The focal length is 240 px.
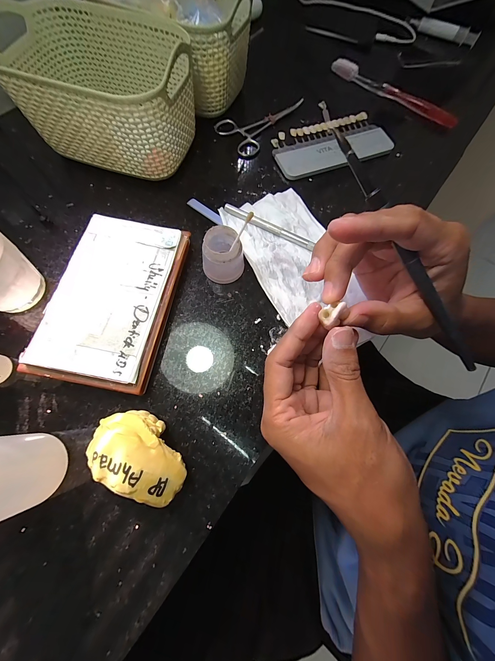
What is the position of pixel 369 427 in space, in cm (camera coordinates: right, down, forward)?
(6.4, 5.1, 12.7)

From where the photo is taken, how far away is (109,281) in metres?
0.21

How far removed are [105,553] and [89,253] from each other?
0.23m

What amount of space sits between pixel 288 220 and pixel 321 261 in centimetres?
13.5

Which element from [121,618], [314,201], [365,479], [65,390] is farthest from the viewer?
[314,201]

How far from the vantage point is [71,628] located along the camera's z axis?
0.15 m

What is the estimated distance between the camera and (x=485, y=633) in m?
0.14

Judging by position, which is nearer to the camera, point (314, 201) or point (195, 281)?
point (195, 281)

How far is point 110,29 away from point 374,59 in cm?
41.8

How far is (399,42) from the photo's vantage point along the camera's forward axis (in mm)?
430

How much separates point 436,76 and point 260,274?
1.656ft

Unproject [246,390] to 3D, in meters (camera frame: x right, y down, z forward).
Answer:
(-0.001, 0.051, 0.206)

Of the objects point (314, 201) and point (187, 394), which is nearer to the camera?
point (187, 394)

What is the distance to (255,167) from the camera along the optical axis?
11.39 inches

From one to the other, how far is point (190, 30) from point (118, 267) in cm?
23.8

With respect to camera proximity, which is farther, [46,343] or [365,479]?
[46,343]

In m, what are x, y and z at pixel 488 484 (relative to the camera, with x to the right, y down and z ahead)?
(0.183, 0.117, 0.186)

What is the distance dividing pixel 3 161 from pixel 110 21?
0.18 m

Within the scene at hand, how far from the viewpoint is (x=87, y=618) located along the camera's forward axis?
0.15 m

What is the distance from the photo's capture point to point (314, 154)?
293 mm

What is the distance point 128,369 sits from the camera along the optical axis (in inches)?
7.32

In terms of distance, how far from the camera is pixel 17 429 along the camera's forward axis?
18.7 centimetres

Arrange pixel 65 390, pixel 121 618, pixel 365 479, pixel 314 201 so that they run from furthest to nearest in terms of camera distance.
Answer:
1. pixel 314 201
2. pixel 65 390
3. pixel 121 618
4. pixel 365 479
